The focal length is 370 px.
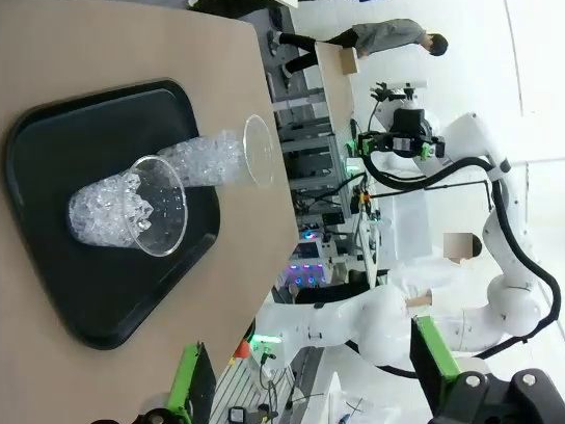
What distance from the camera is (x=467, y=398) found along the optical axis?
0.307 ft

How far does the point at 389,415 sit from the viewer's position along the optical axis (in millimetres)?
1148

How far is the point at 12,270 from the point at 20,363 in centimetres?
8.7

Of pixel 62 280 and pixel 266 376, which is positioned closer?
pixel 62 280

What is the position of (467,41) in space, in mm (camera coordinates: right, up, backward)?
(1977, 1898, -3447)

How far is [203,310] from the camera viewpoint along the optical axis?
1.886ft

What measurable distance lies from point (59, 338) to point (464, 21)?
434.6 cm

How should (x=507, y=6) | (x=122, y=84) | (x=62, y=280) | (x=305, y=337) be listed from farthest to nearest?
(x=507, y=6) > (x=305, y=337) > (x=122, y=84) > (x=62, y=280)

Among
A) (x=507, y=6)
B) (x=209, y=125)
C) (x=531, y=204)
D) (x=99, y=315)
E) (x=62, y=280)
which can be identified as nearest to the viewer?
(x=62, y=280)

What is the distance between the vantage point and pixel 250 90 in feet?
2.704

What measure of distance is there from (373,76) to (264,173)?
154.81 inches

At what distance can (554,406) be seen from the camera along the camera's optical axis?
3.13 inches

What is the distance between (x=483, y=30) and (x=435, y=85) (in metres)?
0.862

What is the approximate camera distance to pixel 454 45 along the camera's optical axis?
3.516 metres

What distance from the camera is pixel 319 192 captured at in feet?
9.354

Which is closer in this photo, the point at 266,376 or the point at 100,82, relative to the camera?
the point at 100,82

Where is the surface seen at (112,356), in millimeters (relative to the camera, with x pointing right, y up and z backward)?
(-201, -166, -385)

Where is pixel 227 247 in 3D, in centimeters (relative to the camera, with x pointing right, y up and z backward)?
(-10.0, -6.5, -67.5)

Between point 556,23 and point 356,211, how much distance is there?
10.657 ft

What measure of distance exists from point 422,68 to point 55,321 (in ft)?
13.822

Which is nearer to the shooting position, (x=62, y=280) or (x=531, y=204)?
(x=62, y=280)

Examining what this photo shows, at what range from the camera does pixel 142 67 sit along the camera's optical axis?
475mm

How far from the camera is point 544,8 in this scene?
9.699ft
